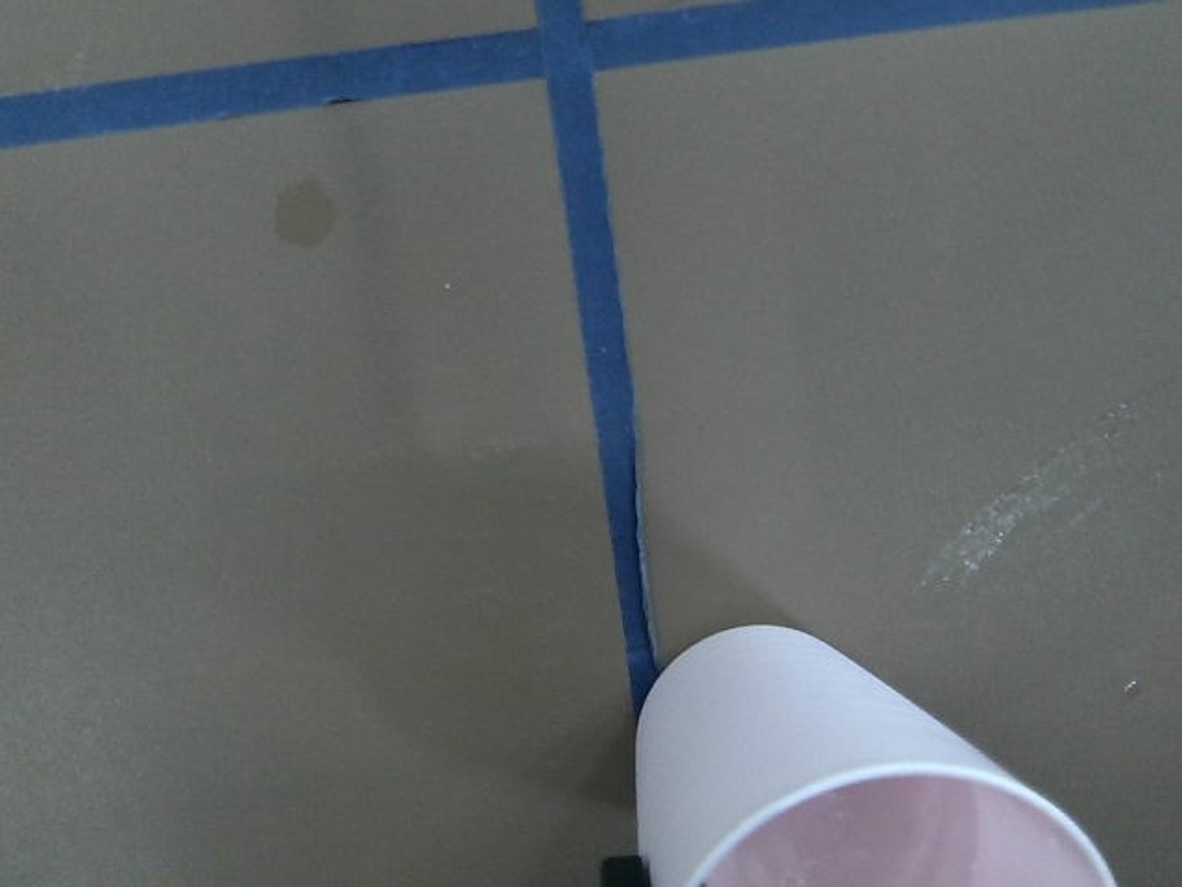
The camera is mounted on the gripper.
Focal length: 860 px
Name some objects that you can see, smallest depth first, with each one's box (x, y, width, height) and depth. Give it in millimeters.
blue tape: [0, 30, 541, 118]; 174 mm
blue tape: [537, 0, 120, 711]; 178 mm

